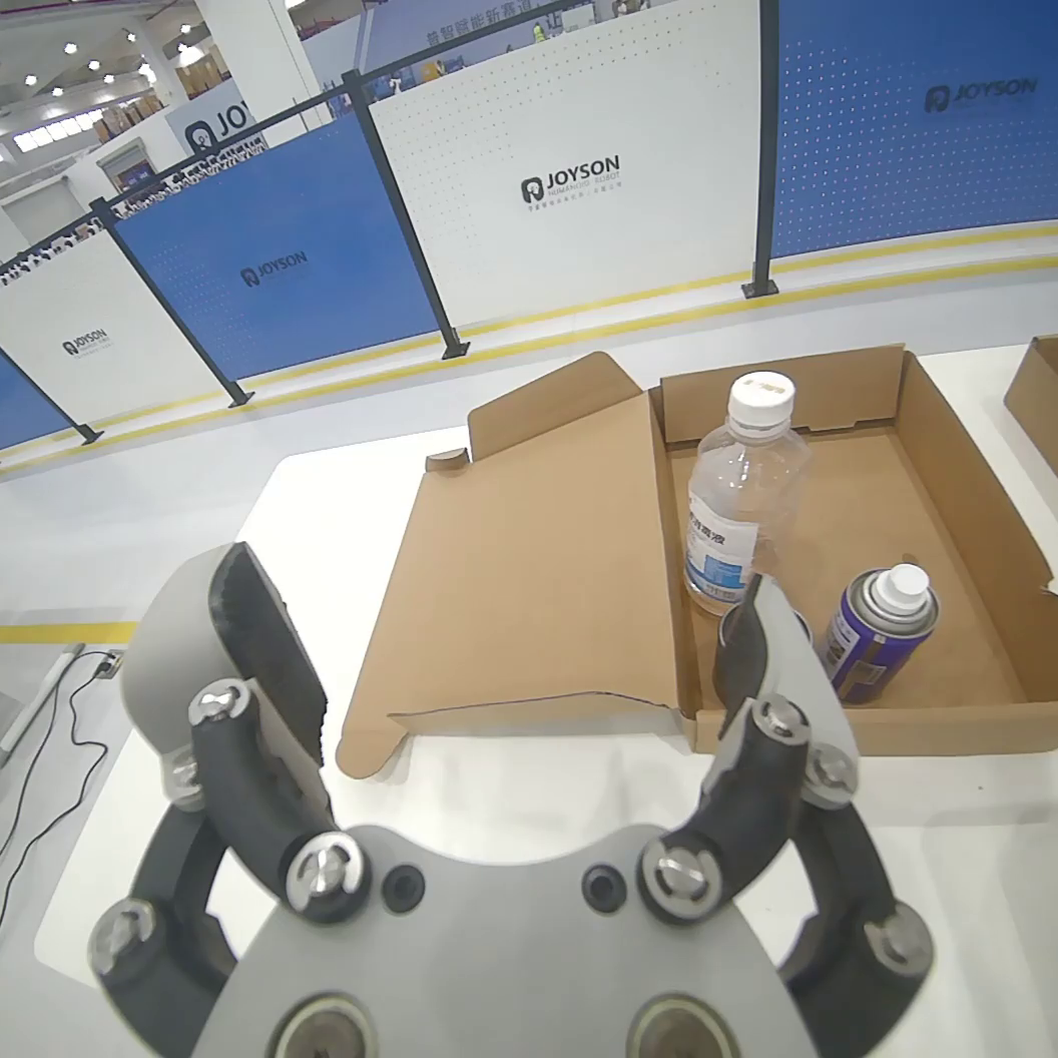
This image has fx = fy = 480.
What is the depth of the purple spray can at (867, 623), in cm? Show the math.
Real size ≈ 4.5 cm
Edge pixels: (840, 600), (909, 658)
Size in the image = √((909 - 840)² + (658 - 600)²) = 90 px
Distance = focal length × real size / size in the image = 480 × 4.5 / 90 = 24.0 cm
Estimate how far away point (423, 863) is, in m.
0.06
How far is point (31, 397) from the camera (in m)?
3.16
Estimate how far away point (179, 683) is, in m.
0.09
